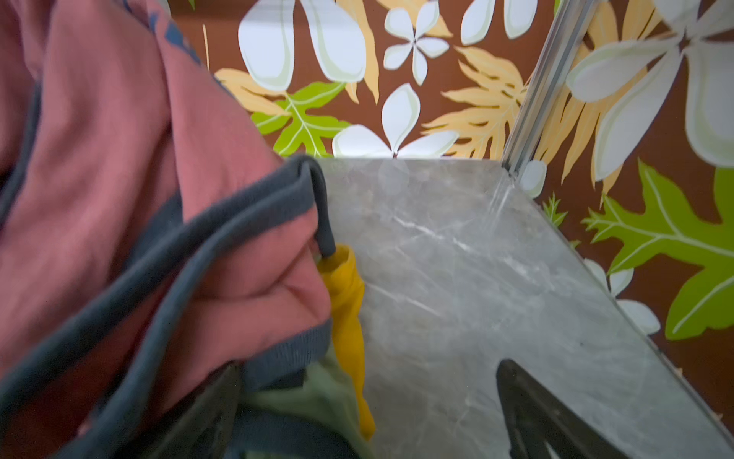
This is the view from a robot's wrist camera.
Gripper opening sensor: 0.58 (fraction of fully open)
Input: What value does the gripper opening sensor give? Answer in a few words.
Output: 0.58 of fully open
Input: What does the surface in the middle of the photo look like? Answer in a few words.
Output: Smooth, grey and marbled
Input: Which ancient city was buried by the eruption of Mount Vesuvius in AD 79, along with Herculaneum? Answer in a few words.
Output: Pompeii
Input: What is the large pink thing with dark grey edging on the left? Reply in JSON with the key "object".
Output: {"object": "piece of fabric or clothing"}
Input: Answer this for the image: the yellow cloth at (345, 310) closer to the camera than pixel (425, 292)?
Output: Yes.
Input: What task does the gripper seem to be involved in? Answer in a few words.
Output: Handling a pile of laundry
